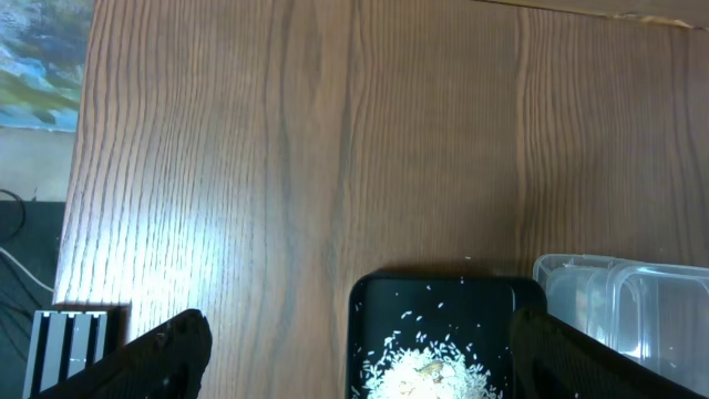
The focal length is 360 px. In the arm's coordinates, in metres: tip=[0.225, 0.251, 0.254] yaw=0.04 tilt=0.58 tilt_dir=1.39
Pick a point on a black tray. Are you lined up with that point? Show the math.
Black tray: at (481, 300)
Where the gripper would land: (318, 263)
Offset right in the picture ≈ 0.168 m
Offset up in the picture ≈ -0.038 m
Picture right, in the arm's axes = (cos(yaw), sin(yaw)) = (cos(0.04), sin(0.04)) = (0.999, 0.040)
Picture up, in the arm's axes = (-sin(yaw), cos(yaw)) = (-0.040, 0.999)
Move = offset right * picture right + offset up * picture up = 0.168 * (0.999, 0.040) + (-0.038) * (-0.040, 0.999) = (0.169, -0.031) m
Target = tip + move = (0.225, 0.251) + (0.169, -0.031) = (0.394, 0.220) m
Length of the move = sqrt(0.169^2 + (-0.031)^2) = 0.172 m
Lined up (within 0.02 m)? 0.172 >= 0.02, so no
